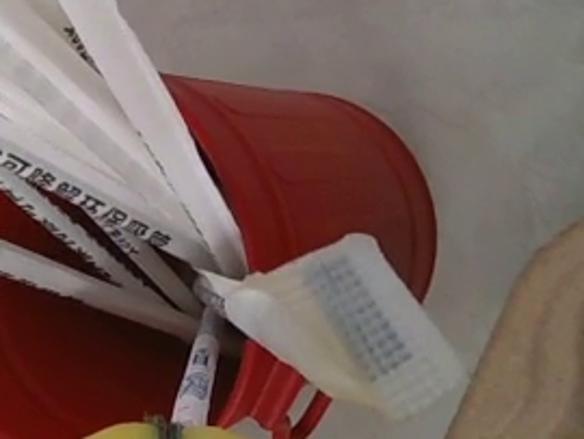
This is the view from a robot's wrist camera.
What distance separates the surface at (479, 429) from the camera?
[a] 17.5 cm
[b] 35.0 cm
[a]
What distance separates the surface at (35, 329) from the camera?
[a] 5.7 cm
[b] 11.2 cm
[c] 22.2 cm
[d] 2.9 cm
[c]
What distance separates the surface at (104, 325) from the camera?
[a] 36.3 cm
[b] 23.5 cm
[b]
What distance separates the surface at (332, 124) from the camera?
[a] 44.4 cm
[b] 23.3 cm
[b]
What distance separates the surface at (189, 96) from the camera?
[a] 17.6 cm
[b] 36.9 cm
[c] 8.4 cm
[a]
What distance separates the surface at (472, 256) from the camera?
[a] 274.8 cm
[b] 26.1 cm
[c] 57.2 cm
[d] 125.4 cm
[b]
